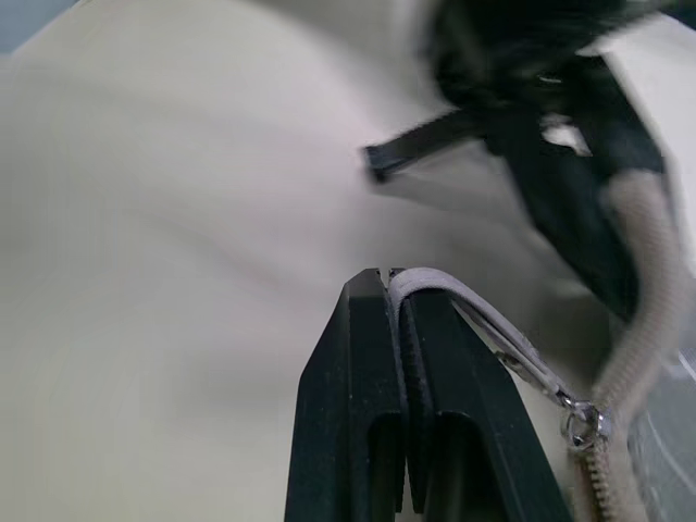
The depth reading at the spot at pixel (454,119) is 6 inches.
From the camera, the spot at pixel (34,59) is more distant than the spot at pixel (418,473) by 3 inches.
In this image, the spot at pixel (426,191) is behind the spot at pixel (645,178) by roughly 2 inches.
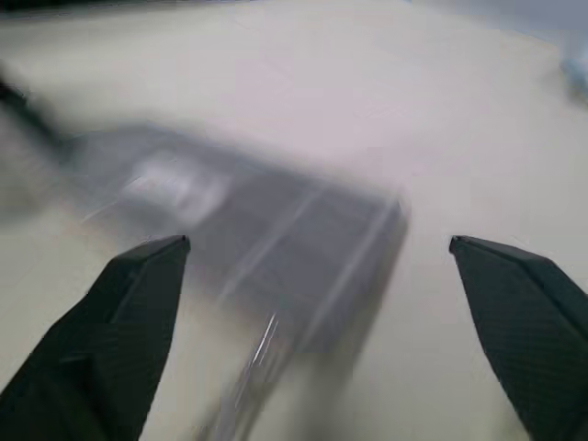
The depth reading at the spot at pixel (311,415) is 5 inches.
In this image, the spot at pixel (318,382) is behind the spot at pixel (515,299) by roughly 3 inches.
